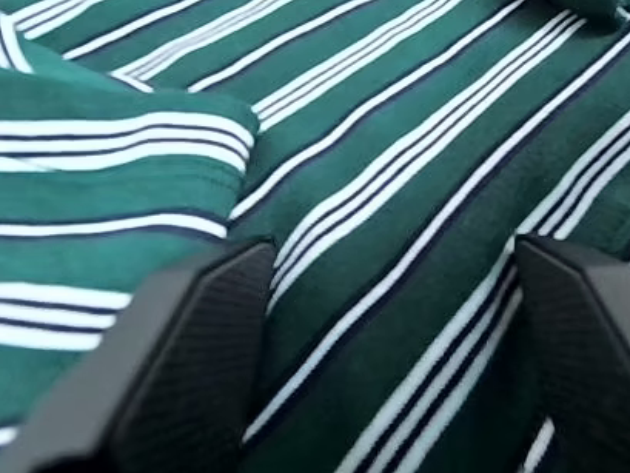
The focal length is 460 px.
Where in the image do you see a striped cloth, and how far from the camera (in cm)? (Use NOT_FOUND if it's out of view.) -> [438, 111], 12.1 centimeters
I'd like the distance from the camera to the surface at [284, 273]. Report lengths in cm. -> 10.2 centimeters
